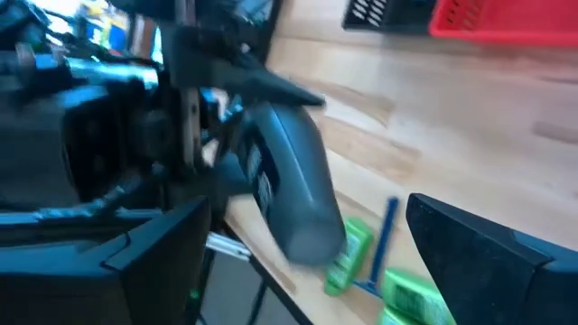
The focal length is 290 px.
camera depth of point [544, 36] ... 193 mm
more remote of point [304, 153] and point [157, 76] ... point [157, 76]
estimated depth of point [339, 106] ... 400 mm
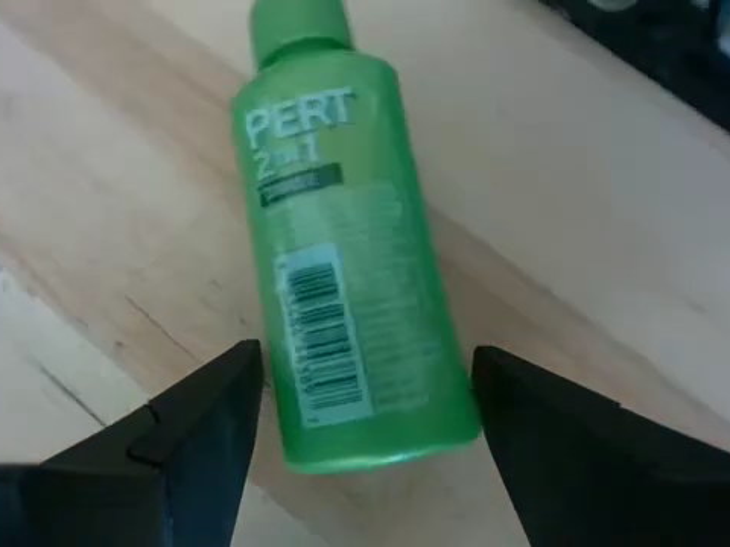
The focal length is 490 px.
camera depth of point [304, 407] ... 83 mm
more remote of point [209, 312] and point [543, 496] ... point [209, 312]
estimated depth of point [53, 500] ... 36 mm
